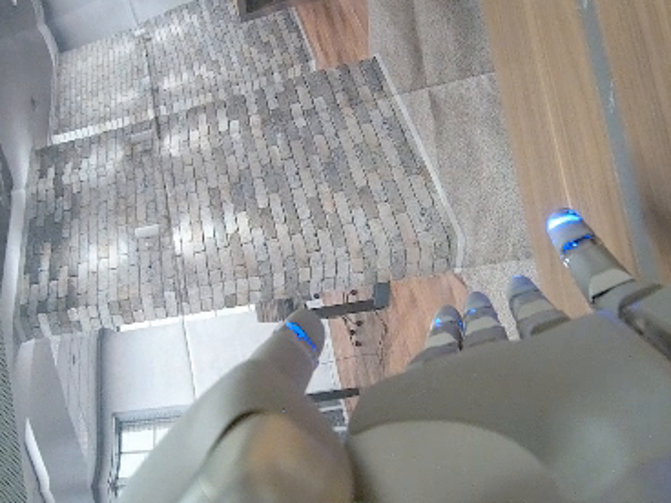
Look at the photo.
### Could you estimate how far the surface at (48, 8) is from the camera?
The surface at (48, 8) sits 686 mm from the camera.

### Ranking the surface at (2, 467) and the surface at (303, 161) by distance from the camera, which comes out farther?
From the camera's viewpoint, the farther of the surface at (2, 467) and the surface at (303, 161) is the surface at (2, 467).

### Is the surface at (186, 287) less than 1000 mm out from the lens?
yes

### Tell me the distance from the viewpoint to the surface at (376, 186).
Looking through the camera, the surface at (376, 186) is about 542 mm away.

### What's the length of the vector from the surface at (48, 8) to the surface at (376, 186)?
The surface at (48, 8) and the surface at (376, 186) sit about 598 mm from each other.

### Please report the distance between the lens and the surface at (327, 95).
The camera is separated from the surface at (327, 95) by 553 mm.

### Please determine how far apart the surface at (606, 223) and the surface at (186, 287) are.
The surface at (606, 223) and the surface at (186, 287) sit about 558 mm from each other.

